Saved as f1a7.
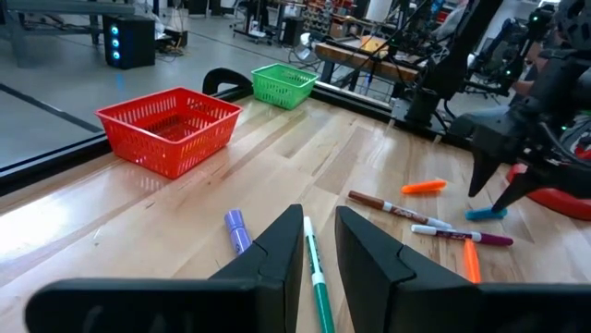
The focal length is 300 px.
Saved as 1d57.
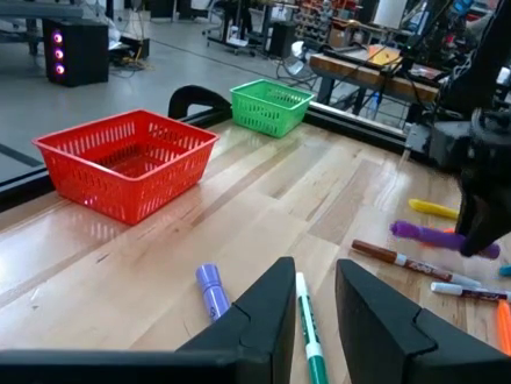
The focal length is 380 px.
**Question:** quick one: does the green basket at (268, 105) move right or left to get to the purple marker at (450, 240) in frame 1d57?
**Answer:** Right

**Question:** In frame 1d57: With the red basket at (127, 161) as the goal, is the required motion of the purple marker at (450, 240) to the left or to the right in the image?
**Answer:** Left

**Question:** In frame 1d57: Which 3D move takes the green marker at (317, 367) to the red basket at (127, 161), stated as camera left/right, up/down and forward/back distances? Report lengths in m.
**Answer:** Left 0.212m; up 0.164m; forward 0.198m

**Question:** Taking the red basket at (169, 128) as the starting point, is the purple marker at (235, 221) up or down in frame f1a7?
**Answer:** Down

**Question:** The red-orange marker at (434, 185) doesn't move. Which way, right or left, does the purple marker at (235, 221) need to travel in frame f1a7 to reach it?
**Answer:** Right

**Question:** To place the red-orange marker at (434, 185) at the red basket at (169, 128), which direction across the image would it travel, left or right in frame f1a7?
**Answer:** Left

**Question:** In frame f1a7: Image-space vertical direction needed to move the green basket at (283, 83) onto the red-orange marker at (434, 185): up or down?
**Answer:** Down

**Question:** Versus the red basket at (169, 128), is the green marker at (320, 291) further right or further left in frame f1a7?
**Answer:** Right

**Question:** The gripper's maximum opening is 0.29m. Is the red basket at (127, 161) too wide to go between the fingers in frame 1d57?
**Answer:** No

